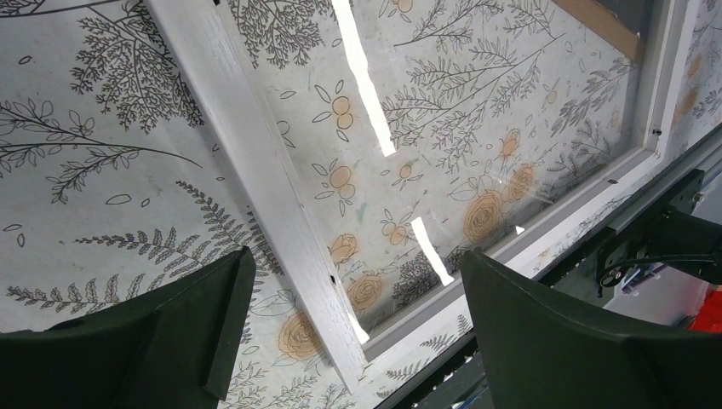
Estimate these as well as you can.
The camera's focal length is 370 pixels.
From where the picture was taken, the surface at (52, 144) is about 12.8cm away.
Straight-line distance, the surface at (600, 391) to the surface at (178, 88): 15.8cm.
The surface at (564, 374) lies at roughly 7.4cm from the camera.
Comparing the surface at (203, 185) with the surface at (472, 273), the object at greater depth is the surface at (203, 185).
The surface at (398, 358) lies at roughly 24.6cm from the camera.
With the surface at (600, 391) set to zero depth, the surface at (178, 88) sits at 7.8cm.
A straight line from the surface at (203, 185) to the surface at (398, 358) would be 16.9cm long.
